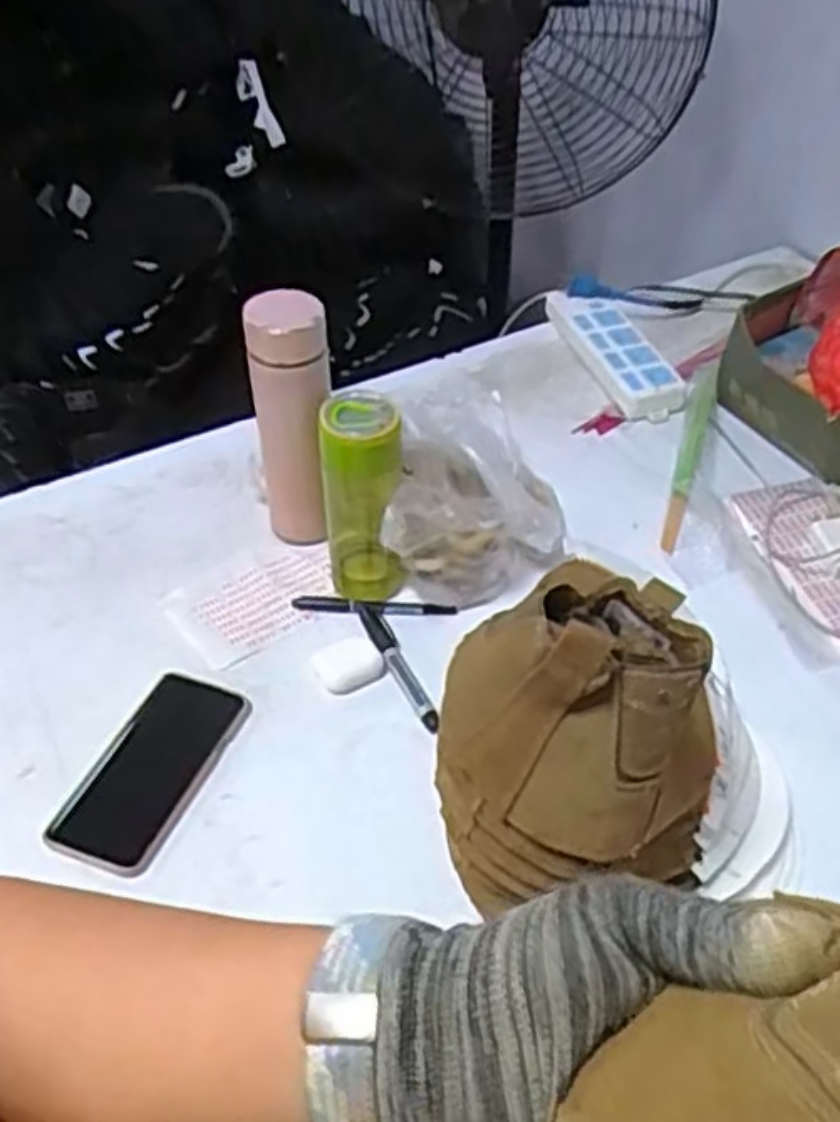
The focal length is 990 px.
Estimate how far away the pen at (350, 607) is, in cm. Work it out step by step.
Edge pixels: (291, 603), (457, 609)
True span parallel to the image plane ≈ 14.7 cm
Span in pixels = √((457 - 291)² + (609 - 603)²) = 166 px
Distance = focal length × true span / span in pixels = 990 × 14.7 / 166 = 87.7 cm
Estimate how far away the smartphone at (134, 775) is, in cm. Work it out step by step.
Edge pixels: (207, 681), (87, 861)
True span parallel to the image plane ≈ 16.5 cm
Span in pixels = √((207 - 87)² + (861 - 681)²) = 216 px
Distance = focal length × true span / span in pixels = 990 × 16.5 / 216 = 75.6 cm
